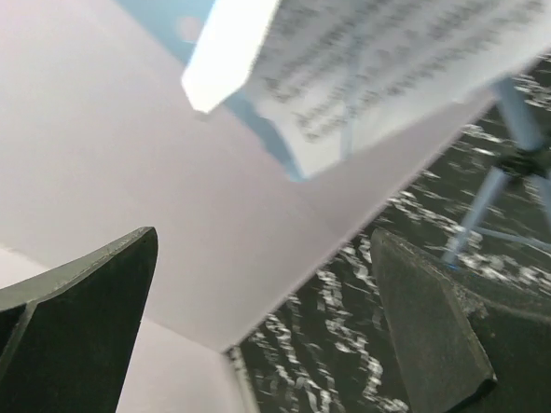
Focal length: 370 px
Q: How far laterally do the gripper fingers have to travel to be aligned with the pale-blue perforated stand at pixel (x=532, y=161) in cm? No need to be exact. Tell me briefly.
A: It's 27cm to the right.
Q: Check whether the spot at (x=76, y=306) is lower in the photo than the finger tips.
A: Yes.
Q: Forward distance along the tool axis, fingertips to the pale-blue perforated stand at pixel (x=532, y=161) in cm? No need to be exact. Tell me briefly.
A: That'd be 17cm.
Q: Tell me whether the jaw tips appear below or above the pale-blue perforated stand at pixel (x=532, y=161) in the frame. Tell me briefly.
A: In the frame, the jaw tips are below the pale-blue perforated stand at pixel (x=532, y=161).
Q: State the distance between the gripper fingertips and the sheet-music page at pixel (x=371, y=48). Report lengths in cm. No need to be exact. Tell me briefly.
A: 18cm in a straight line.
